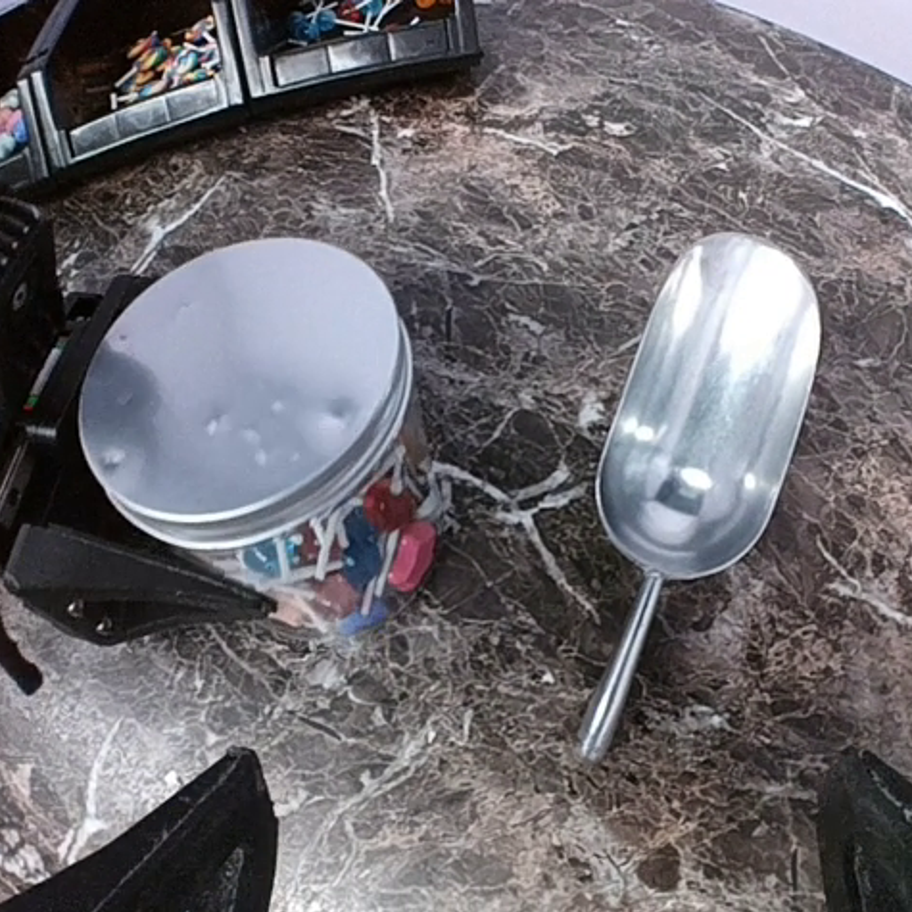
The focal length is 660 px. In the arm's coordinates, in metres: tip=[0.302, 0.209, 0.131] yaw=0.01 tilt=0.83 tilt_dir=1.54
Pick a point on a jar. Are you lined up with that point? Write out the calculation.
Jar: pixel (252, 436)
Where the gripper would land if lowered vertically: (534, 752)
Offset right in the image: about -0.065 m
Offset up in the image: about 0.071 m
Image right, in the arm's axes = (cos(yaw), sin(yaw)) = (cos(0.01), sin(0.01)) = (1.000, 0.010)
Image up, in the arm's axes = (-sin(yaw), cos(yaw)) = (-0.010, 1.000)
Move = offset right * image right + offset up * image up = -0.065 * (1.000, 0.010) + 0.071 * (-0.010, 1.000) = (-0.066, 0.070) m
Goal = tip + move = (0.302, 0.209) + (-0.066, 0.070) = (0.236, 0.279) m
Distance to move = sqrt((-0.066)^2 + 0.070^2) = 0.096 m
Lined up (within 0.02 m)? 0.096 >= 0.02, so no
